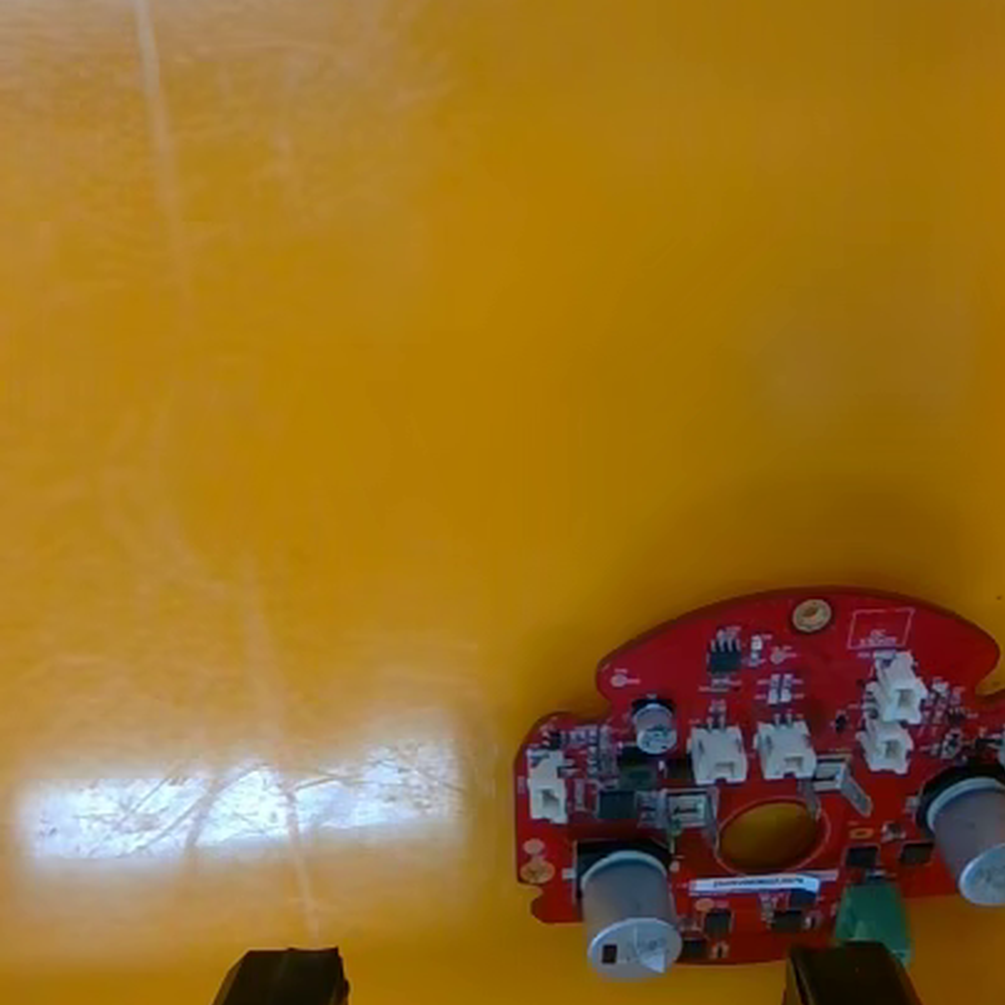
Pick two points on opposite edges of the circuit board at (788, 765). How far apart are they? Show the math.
True size ~ 8.7 cm
Opposite edges: (517, 874), (981, 688)
Size in pixels = sqrt((981 - 517)**2 + (874 - 688)**2) = 500 px
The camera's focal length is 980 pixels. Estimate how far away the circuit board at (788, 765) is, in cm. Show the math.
Depth = focal length * true size / size in pixels = 980 * 8.7 / 500 = 17.1 cm
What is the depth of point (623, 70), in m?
0.133
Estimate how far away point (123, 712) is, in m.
0.163
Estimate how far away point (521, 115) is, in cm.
13.4
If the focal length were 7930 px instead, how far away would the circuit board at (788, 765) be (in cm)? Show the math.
Depth = focal length * true size / size in pixels = 7930 * 8.7 / 500 = 138.0 cm
